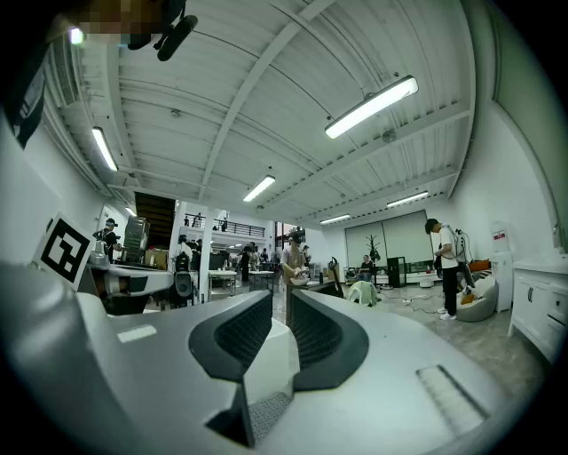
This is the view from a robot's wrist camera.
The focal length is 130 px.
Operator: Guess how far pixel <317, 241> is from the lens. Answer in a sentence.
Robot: Pixel <317, 241> is at a depth of 5.46 meters.
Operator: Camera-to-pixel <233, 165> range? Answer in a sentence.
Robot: Relative to the camera, pixel <233, 165> sits at a depth of 2.35 meters.
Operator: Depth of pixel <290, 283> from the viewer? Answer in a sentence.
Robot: Pixel <290, 283> is at a depth of 2.13 meters.
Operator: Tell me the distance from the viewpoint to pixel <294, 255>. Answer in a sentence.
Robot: Relative to the camera, pixel <294, 255> sits at a depth of 2.37 meters.
